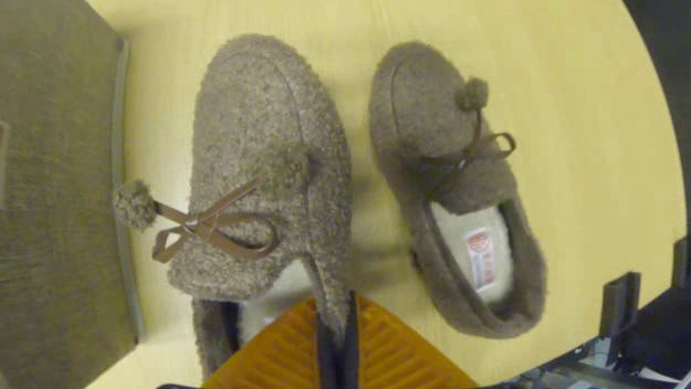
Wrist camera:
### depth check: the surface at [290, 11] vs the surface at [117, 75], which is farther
surface at [290, 11]

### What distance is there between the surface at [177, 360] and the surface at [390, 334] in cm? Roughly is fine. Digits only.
21

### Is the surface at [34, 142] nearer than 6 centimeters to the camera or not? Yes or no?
no

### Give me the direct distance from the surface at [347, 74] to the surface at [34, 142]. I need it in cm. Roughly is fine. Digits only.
23

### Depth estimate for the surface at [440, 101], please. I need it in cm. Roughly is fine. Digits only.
21

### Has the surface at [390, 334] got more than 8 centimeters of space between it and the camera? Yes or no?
yes

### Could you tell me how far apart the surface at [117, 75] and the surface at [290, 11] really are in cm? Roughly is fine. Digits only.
16

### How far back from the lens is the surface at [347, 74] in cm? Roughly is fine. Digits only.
28

